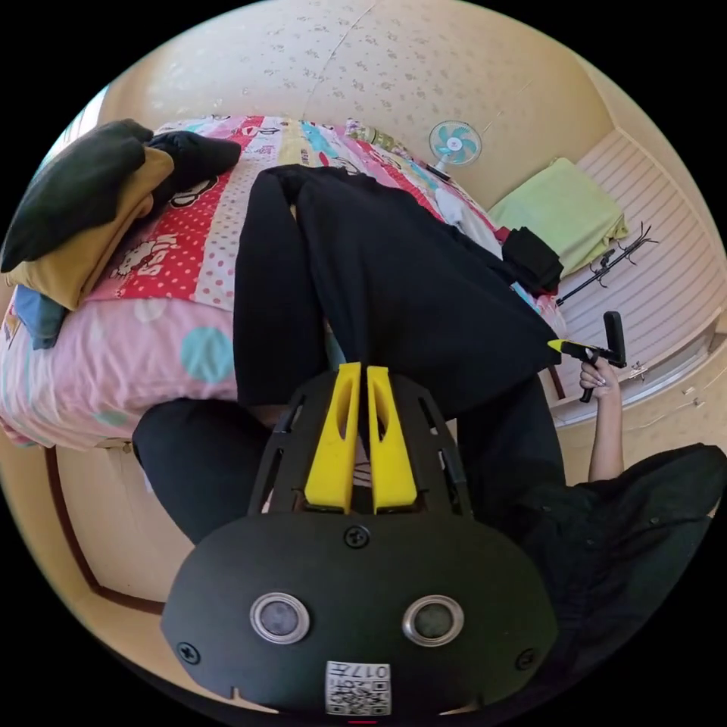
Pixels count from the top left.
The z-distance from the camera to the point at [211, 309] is 19.2 cm.
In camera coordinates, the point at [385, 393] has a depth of 10.1 cm.
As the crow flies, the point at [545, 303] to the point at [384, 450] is 104.9 cm.
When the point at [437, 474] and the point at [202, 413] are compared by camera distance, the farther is the point at [202, 413].
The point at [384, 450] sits 7.6 cm from the camera.
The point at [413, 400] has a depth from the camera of 9.8 cm.
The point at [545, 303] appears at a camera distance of 70.4 cm.
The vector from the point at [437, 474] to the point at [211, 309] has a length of 25.3 cm.
